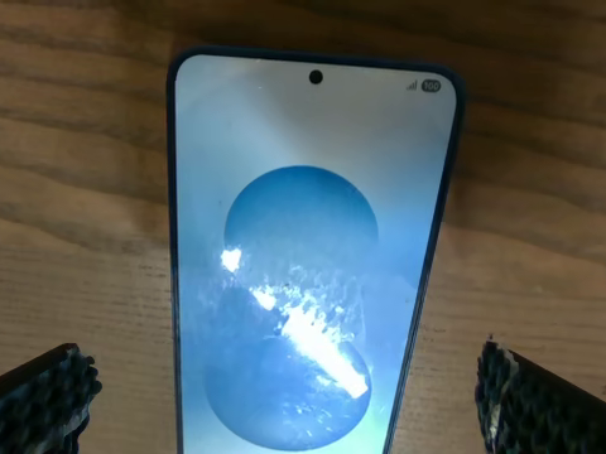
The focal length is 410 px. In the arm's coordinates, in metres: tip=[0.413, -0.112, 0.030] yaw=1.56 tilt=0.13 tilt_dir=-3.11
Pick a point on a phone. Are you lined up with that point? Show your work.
Phone: pixel (303, 252)
Going straight down, the gripper lands at: (284, 307)
Offset right in the picture ≈ 0.005 m
Offset up in the picture ≈ 0.018 m
Picture right, in the arm's axes = (cos(yaw), sin(yaw)) = (cos(1.56), sin(1.56)) = (0.011, 1.000)
Picture up, in the arm's axes = (-sin(yaw), cos(yaw)) = (-1.000, 0.011)
Move = offset right · picture right + offset up · picture up = 0.005 · (0.011, 1.000) + 0.018 · (-1.000, 0.011) = (-0.018, 0.005) m
New position = tip + move = (0.413, -0.112) + (-0.018, 0.005) = (0.395, -0.107) m
Length of the move = √((-0.018)² + 0.005²) = 0.019 m
Lined up (within 0.02 m)? 0.019 < 0.02, so yes
